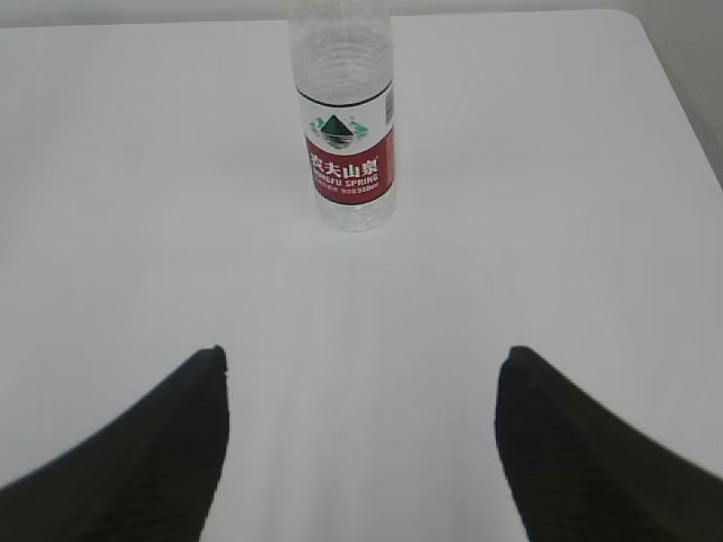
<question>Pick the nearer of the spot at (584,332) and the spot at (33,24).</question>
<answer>The spot at (584,332)</answer>
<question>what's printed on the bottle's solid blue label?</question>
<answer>The label isn't blue, it's red and white, and it reads Nongfu Spring in Chinese and English.</answer>
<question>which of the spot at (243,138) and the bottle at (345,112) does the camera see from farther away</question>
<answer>The spot at (243,138)</answer>
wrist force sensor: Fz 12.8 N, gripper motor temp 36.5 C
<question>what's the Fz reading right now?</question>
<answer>12.8 N</answer>
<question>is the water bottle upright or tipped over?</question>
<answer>It's upright on the white surface.</answer>
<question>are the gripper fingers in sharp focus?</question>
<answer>No, they're blurry</answer>
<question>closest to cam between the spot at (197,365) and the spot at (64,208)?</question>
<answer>The spot at (197,365)</answer>
